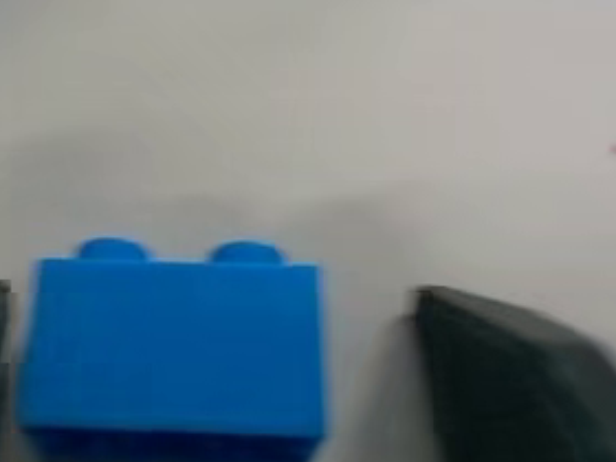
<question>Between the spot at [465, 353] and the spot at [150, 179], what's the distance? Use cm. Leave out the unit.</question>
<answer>4.6</answer>
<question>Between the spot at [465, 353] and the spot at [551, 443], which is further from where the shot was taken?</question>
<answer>spot at [465, 353]</answer>
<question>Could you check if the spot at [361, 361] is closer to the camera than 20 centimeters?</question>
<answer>yes</answer>
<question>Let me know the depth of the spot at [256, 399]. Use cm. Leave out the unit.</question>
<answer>8.5</answer>
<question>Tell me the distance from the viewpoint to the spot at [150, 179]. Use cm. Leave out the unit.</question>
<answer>11.5</answer>
